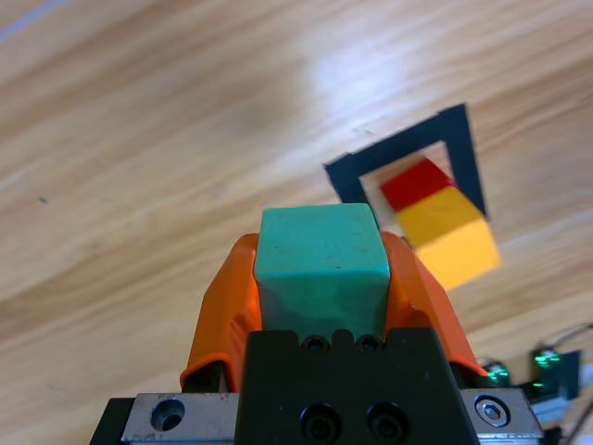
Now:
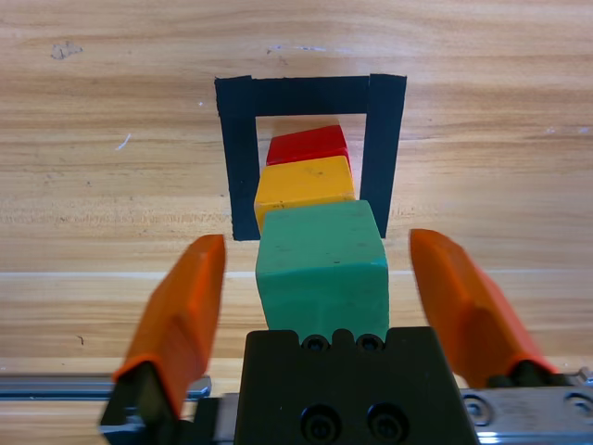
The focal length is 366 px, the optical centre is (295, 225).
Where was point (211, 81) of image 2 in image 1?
[322, 167]
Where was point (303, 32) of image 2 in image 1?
[378, 108]
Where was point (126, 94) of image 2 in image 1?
[264, 202]
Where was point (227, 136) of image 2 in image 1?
[344, 200]
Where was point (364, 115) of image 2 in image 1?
[441, 141]
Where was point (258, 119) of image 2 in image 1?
[361, 178]
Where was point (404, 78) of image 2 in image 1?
[462, 104]
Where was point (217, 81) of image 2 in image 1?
[325, 166]
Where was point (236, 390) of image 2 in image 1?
hidden
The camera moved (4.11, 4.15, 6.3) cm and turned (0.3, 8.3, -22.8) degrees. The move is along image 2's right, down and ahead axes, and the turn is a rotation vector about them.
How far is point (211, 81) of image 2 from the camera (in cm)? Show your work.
Match in image 1: (322, 167)
Lens distortion: small
Corrected for the turn = (322, 167) rotated by (-0.3, -8.3, 22.8) degrees = (290, 174)
Parallax in y = 174 - 81 = 93 px
Pixels from centre = 174 - 225 = -51 px
Depth = (focal length * move down - pixels from centre * move ahead) / parallax = (366 * 4.15 - (-51) * 6.3) / 93 = (1518.9 - (-321.3)) / 93 = 1840.2 / 93 = 19.8 cm
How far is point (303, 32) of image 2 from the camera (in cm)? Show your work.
Match in image 1: (378, 108)
Lens distortion: small
Corrected for the turn = (378, 108) rotated by (-0.3, -8.3, 22.8) degrees = (362, 143)
Parallax in y = 143 - 32 = 111 px
Pixels from centre = 143 - 225 = -82 px
Depth = (focal length * move down - pixels from centre * move ahead) / parallax = (366 * 4.15 - (-82) * 6.3) / 111 = (1518.9 - (-516.6)) / 111 = 2035.5 / 111 = 18.3 cm
